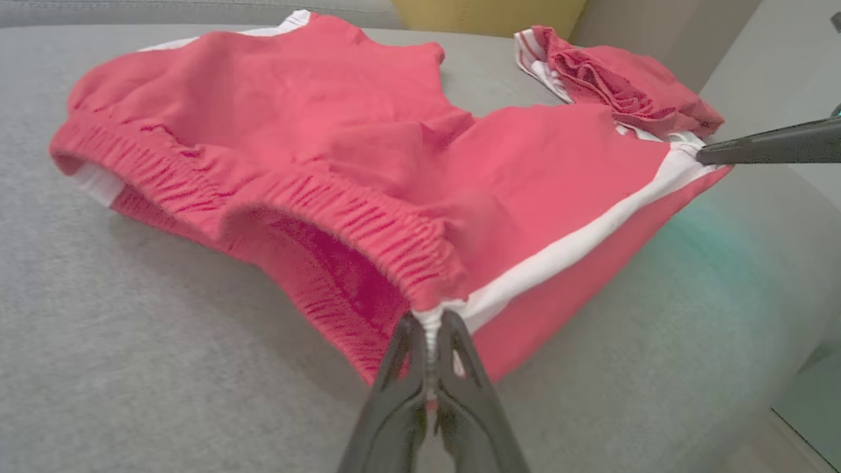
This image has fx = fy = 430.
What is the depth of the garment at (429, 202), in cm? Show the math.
True span ~ 30.5 cm
Opposite edges: (74, 179), (670, 218)
Apparent span = sqrt((670 - 74)**2 + (218 - 179)**2) = 597 px
Depth = focal length * true span / apparent span = 430 * 30.5 / 597 = 22.0 cm
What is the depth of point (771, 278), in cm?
33.8
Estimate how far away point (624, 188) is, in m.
0.267
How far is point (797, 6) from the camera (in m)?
0.735
